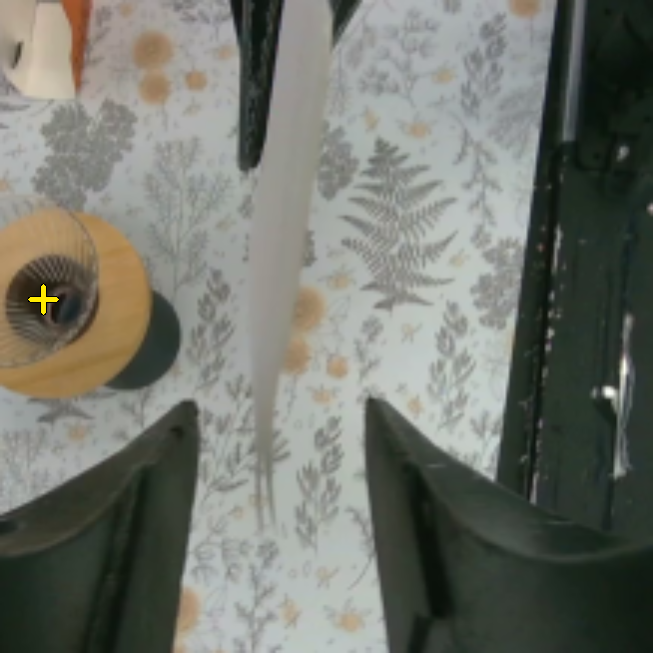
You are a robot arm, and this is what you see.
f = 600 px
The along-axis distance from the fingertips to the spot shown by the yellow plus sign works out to 190 mm.
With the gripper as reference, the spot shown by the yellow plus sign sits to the left.
